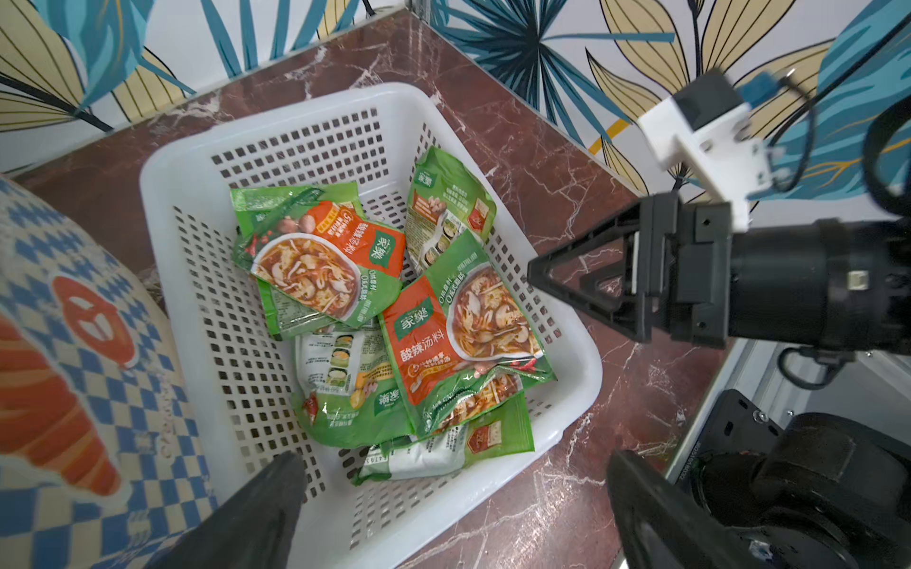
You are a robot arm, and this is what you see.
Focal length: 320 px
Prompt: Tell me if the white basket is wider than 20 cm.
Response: yes

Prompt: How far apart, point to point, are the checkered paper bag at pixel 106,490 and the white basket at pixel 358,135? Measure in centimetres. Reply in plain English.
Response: Straight-line distance, the checkered paper bag at pixel 106,490 to the white basket at pixel 358,135: 32.6 cm.

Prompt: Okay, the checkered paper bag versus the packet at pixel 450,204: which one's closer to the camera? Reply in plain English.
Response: Looking at the checkered paper bag and the packet at pixel 450,204, what sits nearer the lens is the checkered paper bag.

